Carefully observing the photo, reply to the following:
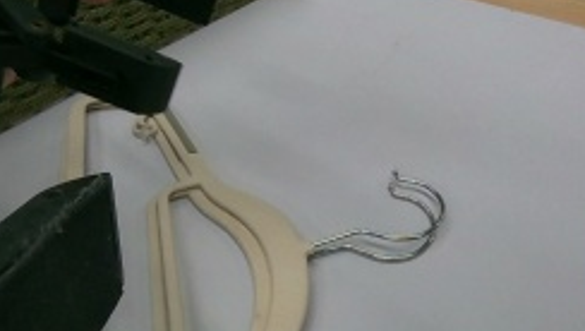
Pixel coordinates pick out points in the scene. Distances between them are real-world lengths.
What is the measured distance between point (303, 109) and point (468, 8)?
190 mm

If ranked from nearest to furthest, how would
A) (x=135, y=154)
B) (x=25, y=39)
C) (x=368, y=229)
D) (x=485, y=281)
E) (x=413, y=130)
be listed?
(x=25, y=39) < (x=485, y=281) < (x=368, y=229) < (x=413, y=130) < (x=135, y=154)

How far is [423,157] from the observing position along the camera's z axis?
0.32 metres

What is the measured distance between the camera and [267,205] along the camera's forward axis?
30.4cm

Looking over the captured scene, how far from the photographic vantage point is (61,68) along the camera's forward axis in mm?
185

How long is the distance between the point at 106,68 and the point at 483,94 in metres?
0.26

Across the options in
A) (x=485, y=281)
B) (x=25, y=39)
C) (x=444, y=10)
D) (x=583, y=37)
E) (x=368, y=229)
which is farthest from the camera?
(x=444, y=10)

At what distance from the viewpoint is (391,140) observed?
1.091ft

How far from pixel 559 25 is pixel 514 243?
232 millimetres

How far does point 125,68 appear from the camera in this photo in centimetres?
18.5

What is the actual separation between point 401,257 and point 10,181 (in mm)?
267

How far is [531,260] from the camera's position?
0.25 meters

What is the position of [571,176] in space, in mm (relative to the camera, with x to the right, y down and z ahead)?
(157, 6, 287)

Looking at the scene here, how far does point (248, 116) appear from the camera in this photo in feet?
1.23

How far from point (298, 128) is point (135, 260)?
13.7cm

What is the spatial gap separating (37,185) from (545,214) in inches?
12.36

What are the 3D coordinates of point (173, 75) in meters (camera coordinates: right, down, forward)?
(-0.043, -0.032, 0.189)

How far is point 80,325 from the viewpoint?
0.08 metres

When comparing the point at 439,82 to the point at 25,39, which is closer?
the point at 25,39

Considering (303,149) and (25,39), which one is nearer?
(25,39)

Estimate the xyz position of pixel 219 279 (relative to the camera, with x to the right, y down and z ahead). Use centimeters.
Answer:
(-3.7, 5.9, 27.1)

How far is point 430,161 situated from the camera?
314mm

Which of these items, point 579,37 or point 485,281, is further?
point 579,37
